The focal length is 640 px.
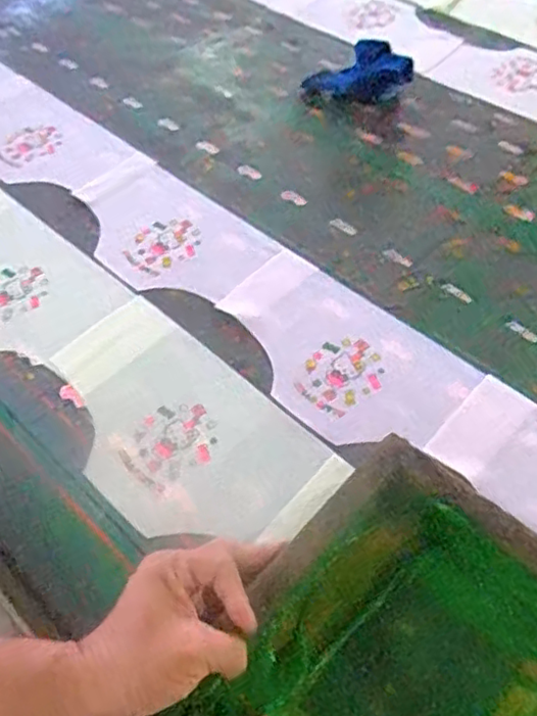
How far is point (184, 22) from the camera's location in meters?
1.05

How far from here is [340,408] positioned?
1.984 feet

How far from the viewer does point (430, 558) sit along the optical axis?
0.50m

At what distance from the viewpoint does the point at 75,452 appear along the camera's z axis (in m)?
0.58

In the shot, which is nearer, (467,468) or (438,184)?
(467,468)

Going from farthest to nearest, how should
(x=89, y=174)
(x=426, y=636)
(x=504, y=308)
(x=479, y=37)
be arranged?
(x=479, y=37), (x=89, y=174), (x=504, y=308), (x=426, y=636)

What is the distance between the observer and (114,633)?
396 millimetres

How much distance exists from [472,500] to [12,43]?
1041 mm

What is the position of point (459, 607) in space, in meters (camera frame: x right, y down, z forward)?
(0.145, 0.189, 0.485)

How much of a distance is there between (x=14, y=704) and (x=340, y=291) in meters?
0.48

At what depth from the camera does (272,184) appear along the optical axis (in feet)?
2.67

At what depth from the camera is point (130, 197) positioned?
2.558 ft

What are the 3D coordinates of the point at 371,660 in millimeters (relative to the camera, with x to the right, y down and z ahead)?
(76, 224, 473)

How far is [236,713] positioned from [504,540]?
0.771 ft

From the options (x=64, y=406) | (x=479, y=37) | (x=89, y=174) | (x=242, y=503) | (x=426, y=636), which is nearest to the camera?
(x=426, y=636)

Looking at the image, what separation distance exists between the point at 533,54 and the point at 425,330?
60.9 centimetres

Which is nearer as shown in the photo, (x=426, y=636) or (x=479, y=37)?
(x=426, y=636)

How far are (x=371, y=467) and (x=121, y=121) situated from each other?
70.9cm

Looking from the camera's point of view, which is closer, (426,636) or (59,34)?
(426,636)

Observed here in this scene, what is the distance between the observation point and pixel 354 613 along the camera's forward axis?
48.6 cm

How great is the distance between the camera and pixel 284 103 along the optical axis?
924 mm

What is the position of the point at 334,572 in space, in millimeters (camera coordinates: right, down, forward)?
(51, 166, 494)

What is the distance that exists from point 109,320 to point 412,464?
345mm
